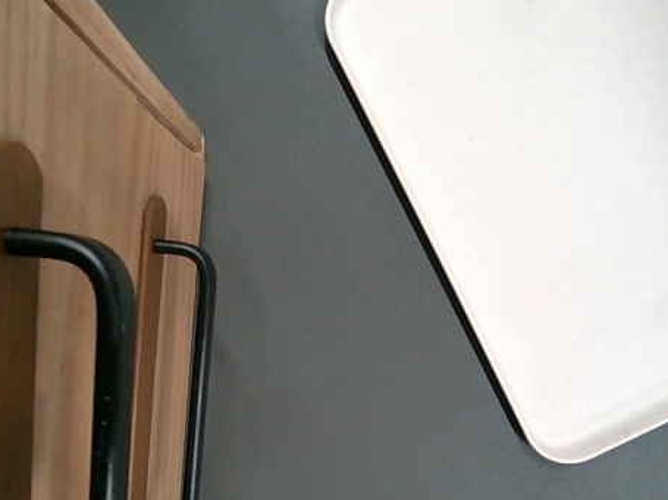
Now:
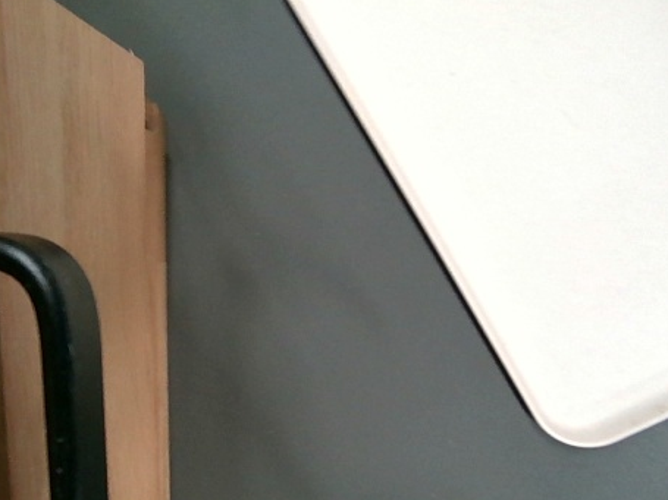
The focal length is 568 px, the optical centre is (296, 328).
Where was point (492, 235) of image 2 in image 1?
[497, 277]
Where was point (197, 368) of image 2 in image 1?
[219, 383]
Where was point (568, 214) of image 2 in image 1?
[559, 265]
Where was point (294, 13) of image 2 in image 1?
[339, 71]
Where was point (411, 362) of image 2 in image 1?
[421, 385]
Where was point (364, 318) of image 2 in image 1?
[381, 344]
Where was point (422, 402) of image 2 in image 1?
[427, 421]
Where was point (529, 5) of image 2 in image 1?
[537, 90]
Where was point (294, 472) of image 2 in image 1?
[305, 484]
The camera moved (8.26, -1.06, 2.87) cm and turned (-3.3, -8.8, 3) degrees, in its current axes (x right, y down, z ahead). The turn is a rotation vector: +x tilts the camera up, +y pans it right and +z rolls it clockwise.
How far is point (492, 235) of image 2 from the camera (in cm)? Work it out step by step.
In image 1: (497, 277)
Lens distortion: small
Without the rotation = (497, 277) rotated by (3.3, 8.8, -3) degrees = (600, 225)
Shift in x = 600 − 492 = 108 px
Pixels from centre = 600 − 296 = 304 px
Depth = (focal length × move right − pixels from centre × move ahead) ÷ shift = (568 × 8.26 − 304 × 2.87) ÷ 108 = (4691.68 − 872.48) ÷ 108 = 3819.2 ÷ 108 = 35.4 cm
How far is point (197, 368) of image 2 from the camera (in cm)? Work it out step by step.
In image 1: (219, 383)
Lens distortion: small
Without the rotation = (219, 383) rotated by (3.3, 8.8, -3) degrees = (309, 351)
Shift in x = 309 − 197 = 112 px
Pixels from centre = 309 − 296 = 13 px
Depth = (focal length × move right − pixels from centre × move ahead) ÷ shift = (568 × 8.26 − 13 × 2.87) ÷ 112 = (4691.68 − 37.31) ÷ 112 = 4654.37 ÷ 112 = 41.6 cm
